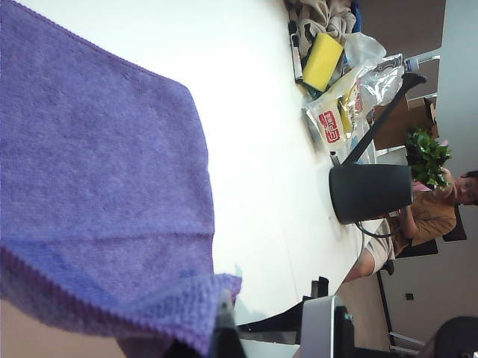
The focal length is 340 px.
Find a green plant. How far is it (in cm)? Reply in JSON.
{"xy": [427, 156], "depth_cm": 132.3}
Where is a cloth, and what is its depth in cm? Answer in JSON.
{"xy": [108, 214], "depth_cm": 25.4}
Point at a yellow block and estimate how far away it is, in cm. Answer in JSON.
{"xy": [326, 51], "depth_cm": 70.6}
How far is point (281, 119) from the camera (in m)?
0.604
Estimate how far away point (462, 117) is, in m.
2.952
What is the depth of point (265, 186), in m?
0.502
